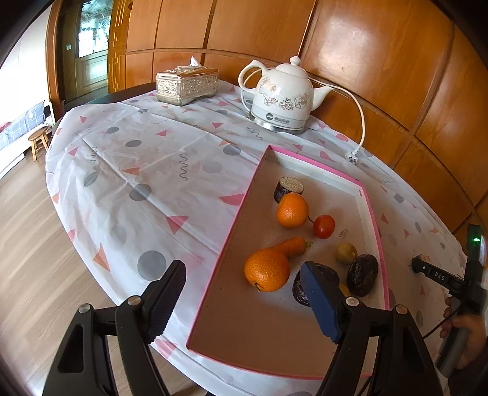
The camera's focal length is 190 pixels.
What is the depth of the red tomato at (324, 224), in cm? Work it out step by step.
Physical size ≈ 2.9 cm
Endpoints: (324, 214), (324, 239)
Size in pixels = 239 - 214 = 25 px
Distance = focal length × physical size / size in pixels = 190 × 2.9 / 25 = 22.0 cm
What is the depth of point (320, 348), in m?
0.132
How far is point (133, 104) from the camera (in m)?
0.424
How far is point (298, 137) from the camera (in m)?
0.387
